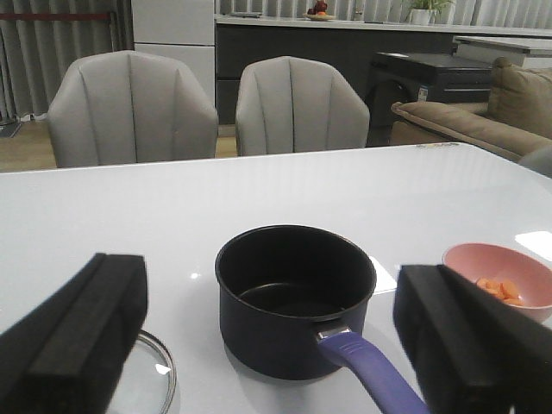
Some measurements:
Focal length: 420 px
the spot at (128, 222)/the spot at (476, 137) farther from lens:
The spot at (476, 137).
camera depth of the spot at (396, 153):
108 cm.
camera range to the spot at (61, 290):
9 cm.
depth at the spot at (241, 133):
132 cm.
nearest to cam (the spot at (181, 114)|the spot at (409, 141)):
The spot at (181, 114).
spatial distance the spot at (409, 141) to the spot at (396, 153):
89 cm.
